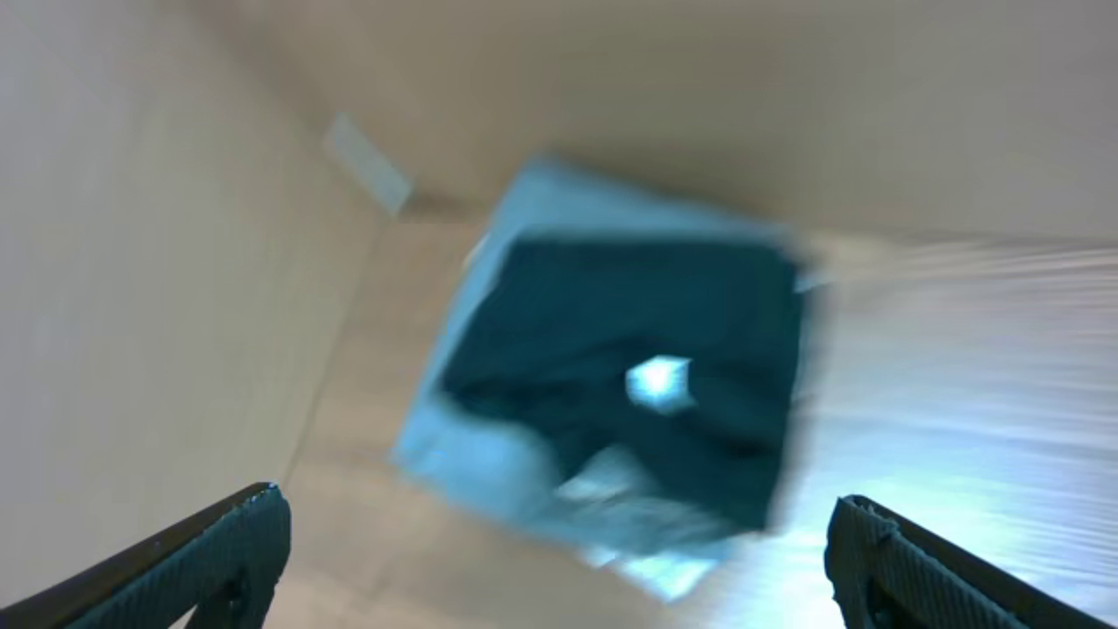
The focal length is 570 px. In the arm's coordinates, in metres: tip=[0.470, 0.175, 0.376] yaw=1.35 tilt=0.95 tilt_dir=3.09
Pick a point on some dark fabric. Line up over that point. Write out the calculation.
Dark fabric: pixel (596, 306)
Spot straight below the gripper: (676, 583)
Offset right in the picture ~ -0.035 m
Offset up in the picture ~ 0.174 m
Picture right, in the arm's axes = (cos(yaw), sin(yaw)) = (cos(1.35), sin(1.35)) = (0.219, 0.976)
Picture up, in the arm's axes = (-sin(yaw), cos(yaw)) = (-0.976, 0.219)
Move = offset right * picture right + offset up * picture up = -0.035 * (0.219, 0.976) + 0.174 * (-0.976, 0.219) = (-0.177, 0.004) m
Goal = tip + move = (0.470, 0.175) + (-0.177, 0.004) = (0.293, 0.179) m
Length of the move = sqrt((-0.177)**2 + 0.004**2) = 0.177 m
Lined up before the move (within 0.02 m)? 0.177 >= 0.02, so no
